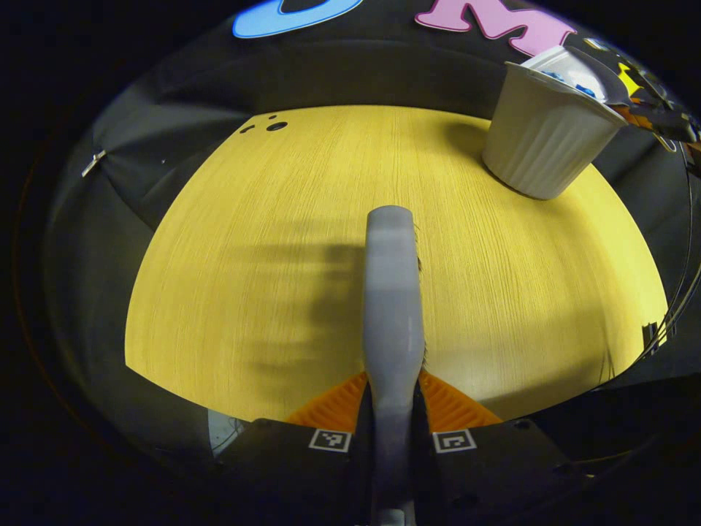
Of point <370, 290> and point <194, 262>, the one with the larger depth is point <194, 262>.
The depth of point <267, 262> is 28.6 cm.
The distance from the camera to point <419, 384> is 11.6 cm.
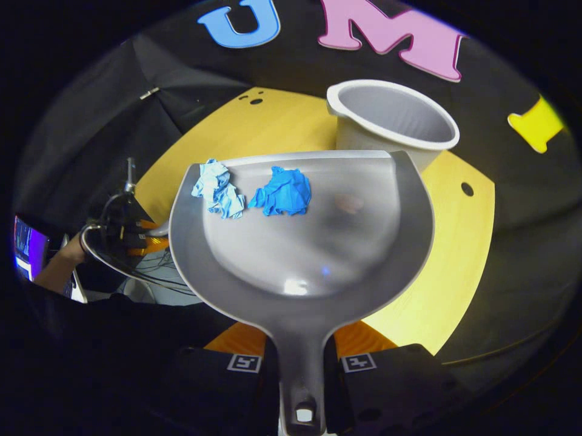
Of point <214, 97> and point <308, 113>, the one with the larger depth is point <214, 97>.
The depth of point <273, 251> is 15.1 cm.
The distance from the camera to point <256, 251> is 15.2 cm.
